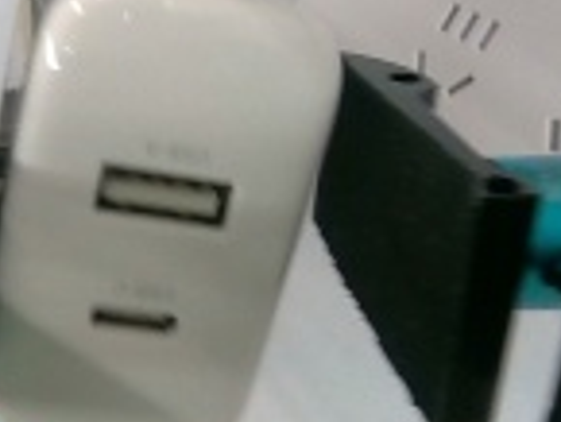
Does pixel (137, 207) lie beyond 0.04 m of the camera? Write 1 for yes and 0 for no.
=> 1
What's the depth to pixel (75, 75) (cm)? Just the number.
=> 6.1
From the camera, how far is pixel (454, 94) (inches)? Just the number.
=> 9.2
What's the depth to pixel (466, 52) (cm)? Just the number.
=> 23.3
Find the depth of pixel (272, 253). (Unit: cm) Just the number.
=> 7.1
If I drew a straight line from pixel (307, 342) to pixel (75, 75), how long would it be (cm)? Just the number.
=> 23.4
